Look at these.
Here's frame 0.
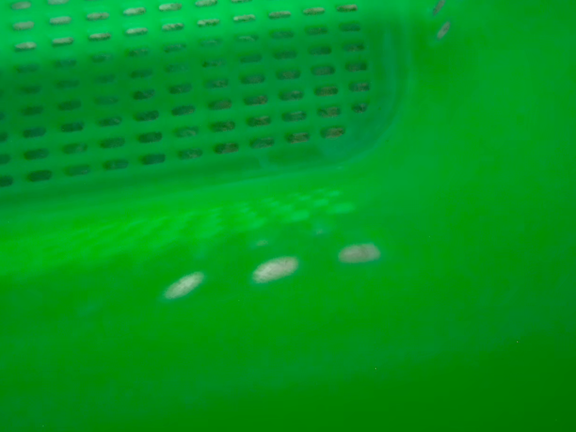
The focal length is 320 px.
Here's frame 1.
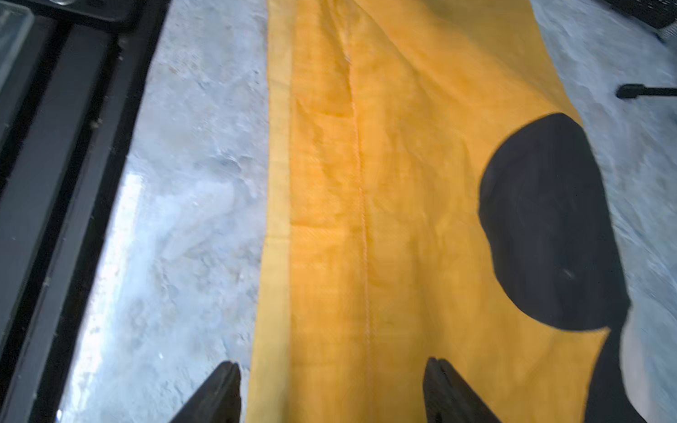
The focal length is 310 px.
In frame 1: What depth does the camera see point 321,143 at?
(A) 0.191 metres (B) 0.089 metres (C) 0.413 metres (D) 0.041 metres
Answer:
A
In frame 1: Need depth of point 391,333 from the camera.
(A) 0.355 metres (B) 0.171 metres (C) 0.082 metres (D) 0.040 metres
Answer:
B
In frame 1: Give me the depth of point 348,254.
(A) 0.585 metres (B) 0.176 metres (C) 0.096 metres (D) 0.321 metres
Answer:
B
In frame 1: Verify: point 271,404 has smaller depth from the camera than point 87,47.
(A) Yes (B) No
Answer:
A
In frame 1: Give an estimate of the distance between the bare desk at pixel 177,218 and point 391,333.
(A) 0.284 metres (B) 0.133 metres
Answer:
B
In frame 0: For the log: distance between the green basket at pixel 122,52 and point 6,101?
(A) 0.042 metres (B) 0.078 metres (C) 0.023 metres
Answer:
A
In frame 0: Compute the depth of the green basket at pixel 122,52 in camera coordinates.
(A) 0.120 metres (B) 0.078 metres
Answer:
A
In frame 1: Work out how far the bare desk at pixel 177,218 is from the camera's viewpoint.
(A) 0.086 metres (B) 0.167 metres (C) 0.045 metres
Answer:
B
